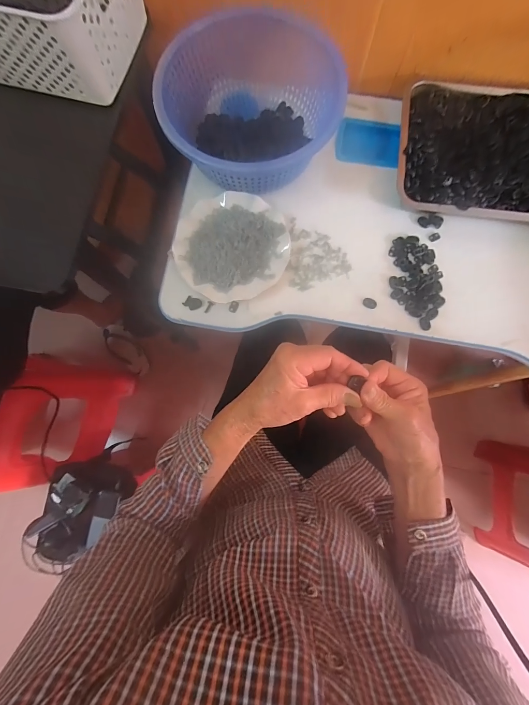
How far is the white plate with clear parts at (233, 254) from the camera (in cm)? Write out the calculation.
Endpoints: (171, 247), (290, 247)
Physical size ≈ 19.3 cm
Size in the image = 290 − 171 = 119 px
Focal length ≈ 300 px
Distance from the camera = focal length × physical size ÷ size in the image = 300 × 19.3 ÷ 119 = 48.7 cm
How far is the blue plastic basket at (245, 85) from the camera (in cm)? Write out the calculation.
Endpoints: (152, 98), (347, 98)
Physical size ≈ 31.6 cm
Size in the image = 347 − 152 = 195 px
Distance from the camera = focal length × physical size ÷ size in the image = 300 × 31.6 ÷ 195 = 48.6 cm
